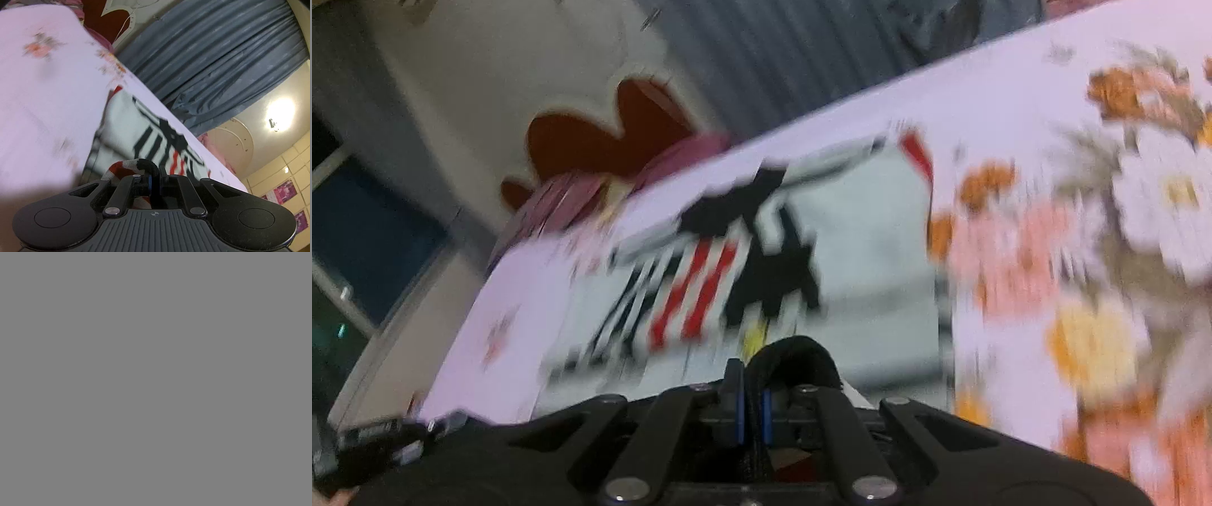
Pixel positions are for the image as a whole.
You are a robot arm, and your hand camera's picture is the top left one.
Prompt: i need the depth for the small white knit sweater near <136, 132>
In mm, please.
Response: 332mm

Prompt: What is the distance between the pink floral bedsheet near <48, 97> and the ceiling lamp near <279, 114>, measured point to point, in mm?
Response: 2773mm

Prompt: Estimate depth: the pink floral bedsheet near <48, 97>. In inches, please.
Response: 7.3in

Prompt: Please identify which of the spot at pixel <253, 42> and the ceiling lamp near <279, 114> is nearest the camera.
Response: the spot at pixel <253, 42>

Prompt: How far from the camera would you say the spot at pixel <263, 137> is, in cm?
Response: 204.3cm

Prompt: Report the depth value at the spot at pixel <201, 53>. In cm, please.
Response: 135.2cm

